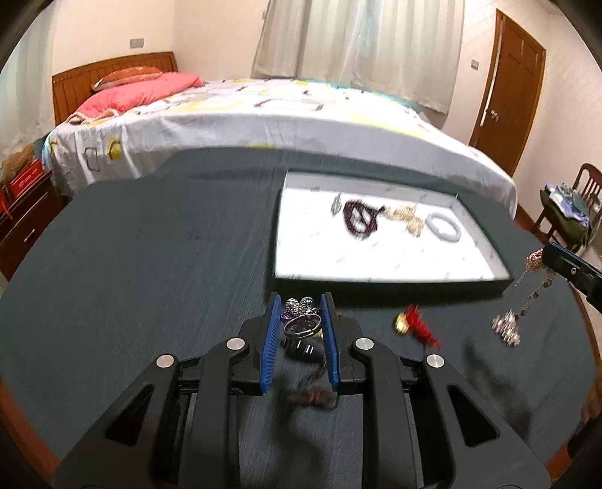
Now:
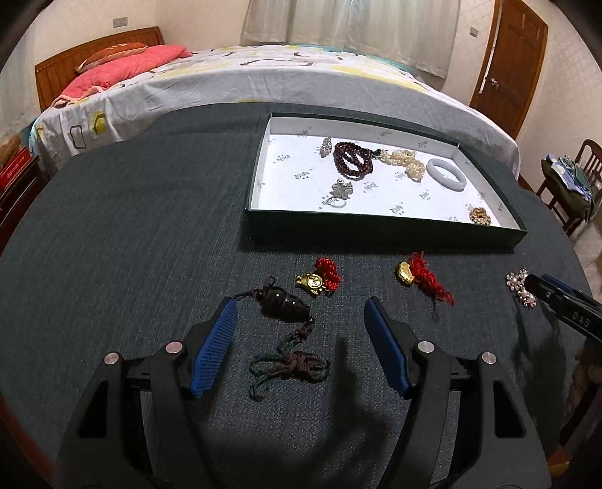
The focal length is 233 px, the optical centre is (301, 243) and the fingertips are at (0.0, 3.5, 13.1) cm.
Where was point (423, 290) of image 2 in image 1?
[416, 338]
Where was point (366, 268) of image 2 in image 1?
[369, 320]
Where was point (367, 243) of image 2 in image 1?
[372, 298]
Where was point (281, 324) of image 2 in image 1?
[301, 365]
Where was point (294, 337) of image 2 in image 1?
[312, 376]
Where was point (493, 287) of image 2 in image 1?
[479, 331]
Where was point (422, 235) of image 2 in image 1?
[419, 289]
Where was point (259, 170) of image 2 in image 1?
[279, 230]
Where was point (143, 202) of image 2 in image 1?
[171, 247]
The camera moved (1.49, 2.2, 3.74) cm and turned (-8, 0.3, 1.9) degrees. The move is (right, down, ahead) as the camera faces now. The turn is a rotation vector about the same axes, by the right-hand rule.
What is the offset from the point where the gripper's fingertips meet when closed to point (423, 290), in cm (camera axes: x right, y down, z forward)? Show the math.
Match in image 1: (416, 338)
Lens distortion: too large to triangulate
Estimated depth: about 16.8 cm
Right of the camera: about 10.0 cm
Down from the camera: about 3.9 cm
Offset = (right, down, depth) - fingertips = (10.0, 3.9, 16.8) - (0.0, 3.5, 13.1) = (10.0, 0.4, 3.7) cm
Between the fingers? no
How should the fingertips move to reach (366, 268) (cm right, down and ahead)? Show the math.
Match in image 1: (369, 320)
Lens distortion: too large to triangulate
Estimated depth: about 17.8 cm
Right of the camera: about 5.1 cm
Down from the camera: about 2.0 cm
Offset = (right, down, depth) - fingertips = (5.1, 2.0, 17.8) - (0.0, 3.5, 13.1) = (5.1, -1.5, 4.7) cm
Between the fingers? no
